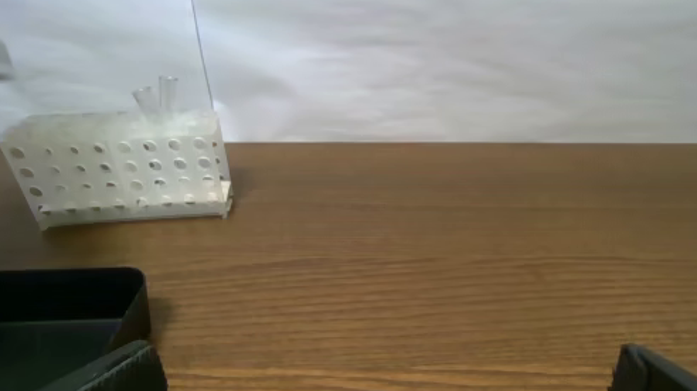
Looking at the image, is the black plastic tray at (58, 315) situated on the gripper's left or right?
left
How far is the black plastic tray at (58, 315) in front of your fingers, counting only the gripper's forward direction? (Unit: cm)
The black plastic tray at (58, 315) is 18.9 cm ahead.
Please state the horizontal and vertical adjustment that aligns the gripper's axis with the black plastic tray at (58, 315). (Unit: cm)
The in-plane displacement from the gripper axis to the black plastic tray at (58, 315) amounts to 24.3 cm to the left and 14.0 cm down.
